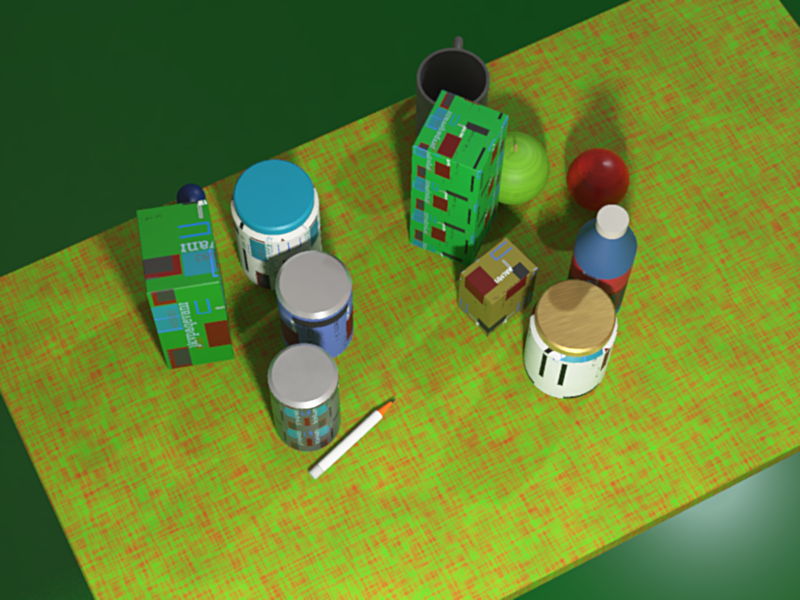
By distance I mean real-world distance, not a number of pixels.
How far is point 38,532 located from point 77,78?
824 millimetres

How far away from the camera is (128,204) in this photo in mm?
2853

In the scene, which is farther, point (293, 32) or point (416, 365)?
point (293, 32)

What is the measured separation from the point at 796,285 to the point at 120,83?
1.534 meters

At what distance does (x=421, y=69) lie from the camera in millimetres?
1765

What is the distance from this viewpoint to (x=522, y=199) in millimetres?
1771

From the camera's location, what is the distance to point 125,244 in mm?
1783

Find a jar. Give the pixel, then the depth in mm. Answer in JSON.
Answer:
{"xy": [570, 338], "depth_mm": 1615}

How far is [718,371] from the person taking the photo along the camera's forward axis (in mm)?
1725

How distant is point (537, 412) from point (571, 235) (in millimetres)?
205

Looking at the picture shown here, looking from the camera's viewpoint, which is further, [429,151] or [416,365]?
[416,365]

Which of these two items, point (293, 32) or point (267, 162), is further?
point (293, 32)

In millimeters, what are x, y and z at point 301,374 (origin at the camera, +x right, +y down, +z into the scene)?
(-92, 70, 1587)

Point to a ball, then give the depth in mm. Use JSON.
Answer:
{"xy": [190, 194], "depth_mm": 1775}

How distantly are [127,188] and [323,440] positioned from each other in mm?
1304

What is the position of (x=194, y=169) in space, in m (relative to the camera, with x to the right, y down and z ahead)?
(-0.349, -0.221, 2.884)

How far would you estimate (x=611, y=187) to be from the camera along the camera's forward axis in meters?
1.753

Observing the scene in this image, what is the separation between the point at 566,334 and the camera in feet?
5.303

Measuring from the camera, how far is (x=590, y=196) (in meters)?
1.758
